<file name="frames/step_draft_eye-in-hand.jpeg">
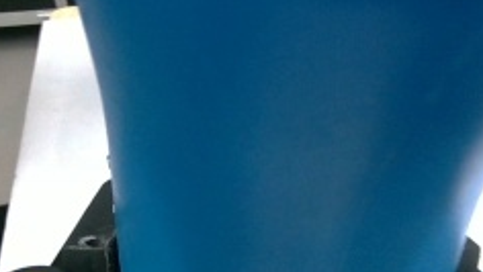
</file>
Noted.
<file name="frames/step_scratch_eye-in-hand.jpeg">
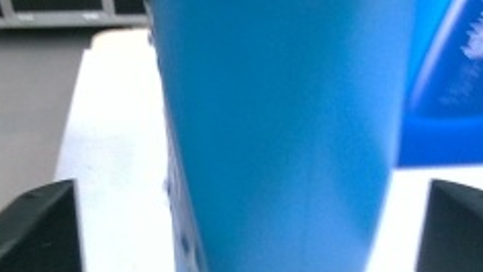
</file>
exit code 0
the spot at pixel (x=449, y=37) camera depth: 26 centimeters
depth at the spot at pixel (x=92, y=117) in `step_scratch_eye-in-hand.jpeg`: 36 centimeters
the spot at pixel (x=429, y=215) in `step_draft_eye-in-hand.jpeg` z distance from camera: 6 centimeters
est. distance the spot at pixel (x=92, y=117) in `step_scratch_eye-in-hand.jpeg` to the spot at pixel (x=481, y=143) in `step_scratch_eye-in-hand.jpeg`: 29 centimeters
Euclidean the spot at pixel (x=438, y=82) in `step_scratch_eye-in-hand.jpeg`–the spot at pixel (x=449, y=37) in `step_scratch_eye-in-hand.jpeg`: 3 centimeters
